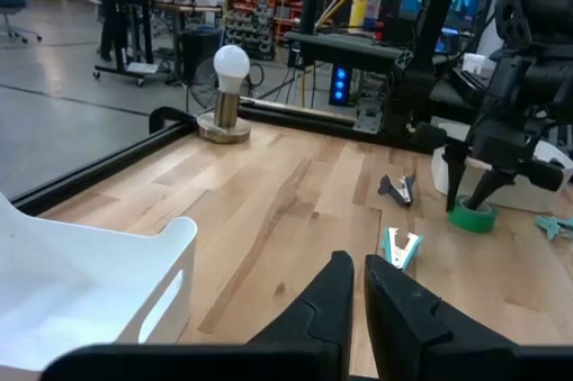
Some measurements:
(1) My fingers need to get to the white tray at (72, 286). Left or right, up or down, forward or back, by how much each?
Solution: 0.233 meters left, 0.119 meters down, 0.177 meters forward.
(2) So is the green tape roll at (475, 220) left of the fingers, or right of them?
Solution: Right.
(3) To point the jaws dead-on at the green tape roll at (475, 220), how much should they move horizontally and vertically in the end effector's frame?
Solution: 0.193 meters right, 0.133 meters down.
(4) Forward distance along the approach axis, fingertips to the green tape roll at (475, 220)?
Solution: 0.363 meters.
